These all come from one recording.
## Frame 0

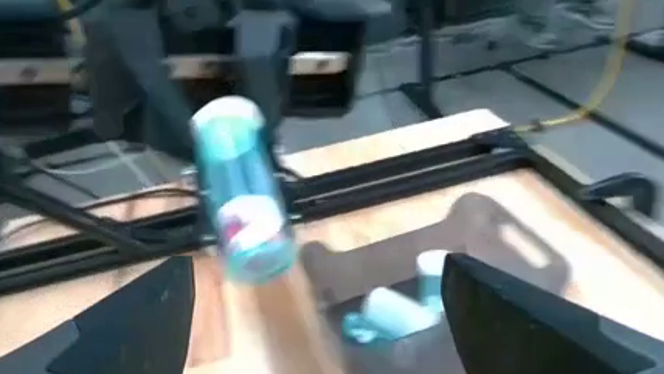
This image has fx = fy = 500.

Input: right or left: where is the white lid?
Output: left
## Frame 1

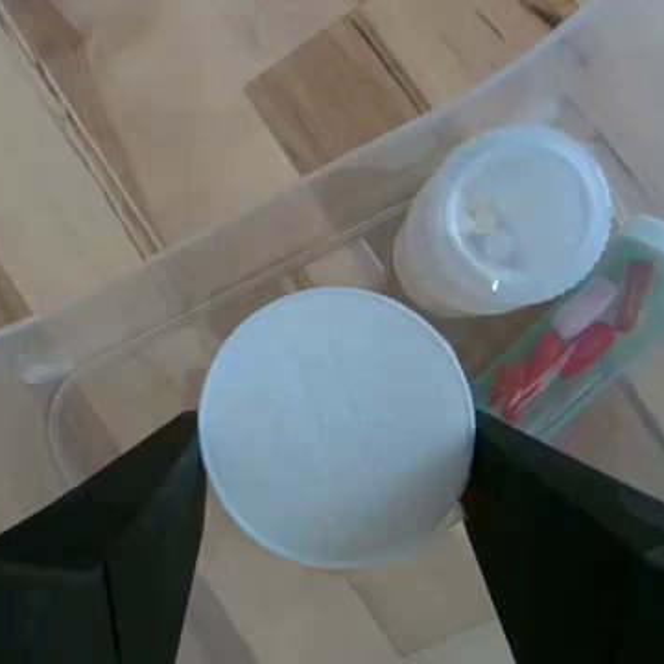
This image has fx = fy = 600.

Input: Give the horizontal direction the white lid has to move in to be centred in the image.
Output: left
